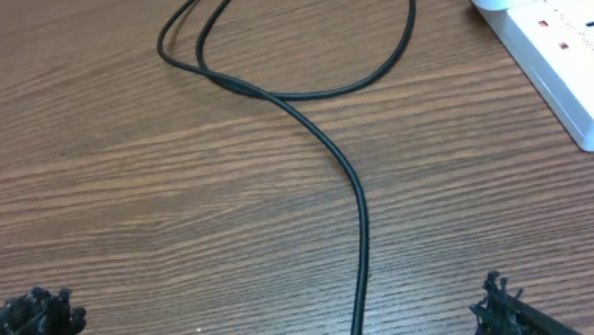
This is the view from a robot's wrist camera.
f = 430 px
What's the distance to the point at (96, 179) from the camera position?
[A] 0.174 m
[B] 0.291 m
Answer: [B] 0.291 m
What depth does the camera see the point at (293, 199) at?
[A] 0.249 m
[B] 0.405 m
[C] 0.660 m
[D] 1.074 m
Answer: [A] 0.249 m
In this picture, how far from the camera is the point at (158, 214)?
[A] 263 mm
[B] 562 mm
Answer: [A] 263 mm
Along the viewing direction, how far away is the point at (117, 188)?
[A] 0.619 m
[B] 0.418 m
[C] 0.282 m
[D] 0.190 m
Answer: [C] 0.282 m
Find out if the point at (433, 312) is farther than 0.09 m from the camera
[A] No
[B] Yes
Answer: [B] Yes
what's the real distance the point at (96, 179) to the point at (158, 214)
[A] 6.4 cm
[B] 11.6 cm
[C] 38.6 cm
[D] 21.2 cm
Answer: [A] 6.4 cm
